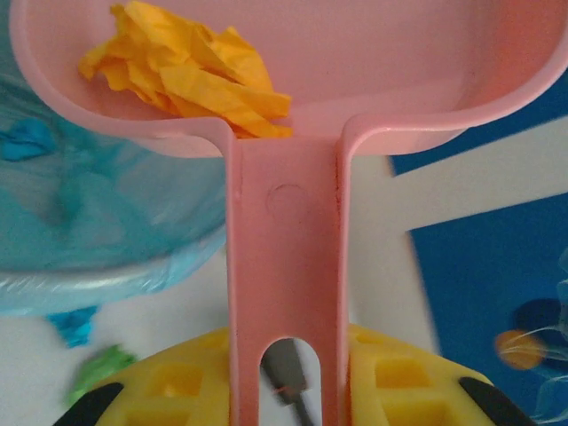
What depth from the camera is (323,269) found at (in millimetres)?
75

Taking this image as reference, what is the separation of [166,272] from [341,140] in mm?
109

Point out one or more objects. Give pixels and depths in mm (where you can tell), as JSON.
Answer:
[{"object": "bin", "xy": [89, 240]}, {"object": "green scrap", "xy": [102, 368], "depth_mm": 345}, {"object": "pink dustpan", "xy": [286, 257], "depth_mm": 75}, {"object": "cyan scrap", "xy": [73, 324], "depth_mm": 341}, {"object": "crumpled orange scrap", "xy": [191, 75], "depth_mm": 101}]

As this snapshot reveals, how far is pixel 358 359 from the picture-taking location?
7.4cm

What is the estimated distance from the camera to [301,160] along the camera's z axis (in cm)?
7.4

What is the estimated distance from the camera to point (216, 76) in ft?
0.333

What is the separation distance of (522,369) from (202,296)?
1.711 ft

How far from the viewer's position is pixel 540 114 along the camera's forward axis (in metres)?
0.543

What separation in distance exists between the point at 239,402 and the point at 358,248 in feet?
2.332

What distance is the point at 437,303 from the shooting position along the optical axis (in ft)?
2.126

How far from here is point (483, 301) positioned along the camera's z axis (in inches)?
23.51

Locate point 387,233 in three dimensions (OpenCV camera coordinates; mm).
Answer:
(211, 44, 716)

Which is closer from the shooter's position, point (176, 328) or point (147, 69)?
point (147, 69)

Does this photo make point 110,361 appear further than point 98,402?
Yes

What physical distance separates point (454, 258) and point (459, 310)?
0.092 metres

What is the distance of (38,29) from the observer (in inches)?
3.32

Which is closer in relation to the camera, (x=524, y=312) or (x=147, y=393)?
(x=147, y=393)

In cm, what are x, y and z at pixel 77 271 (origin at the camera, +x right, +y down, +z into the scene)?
(-7.5, 2.1, 12.5)
